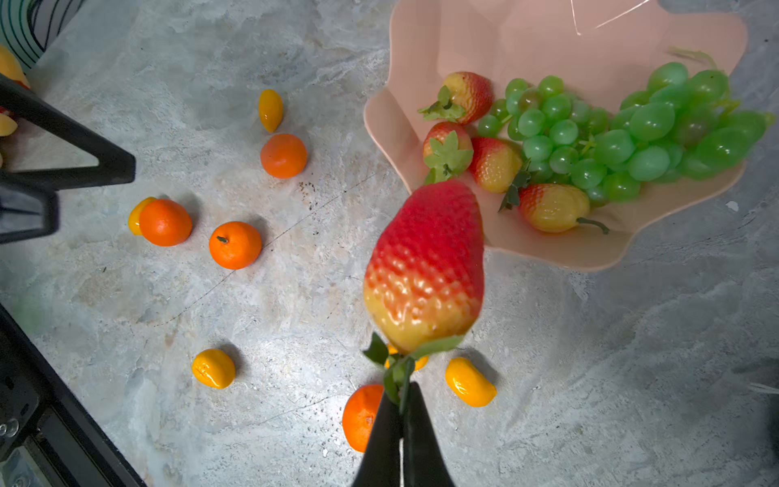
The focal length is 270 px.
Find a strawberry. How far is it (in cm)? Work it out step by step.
Position in the image: (425, 265)
Edge pixels: (367, 266), (483, 265)
Apparent span = sqrt((483 - 367)^2 + (266 - 265)^2) = 116 px
Real span: about 3.9 cm
Depth = focal length * real span / apparent span = 270 * 3.9 / 116 = 9.1 cm
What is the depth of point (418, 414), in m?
0.071
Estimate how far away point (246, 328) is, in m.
0.256
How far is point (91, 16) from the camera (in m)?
0.377
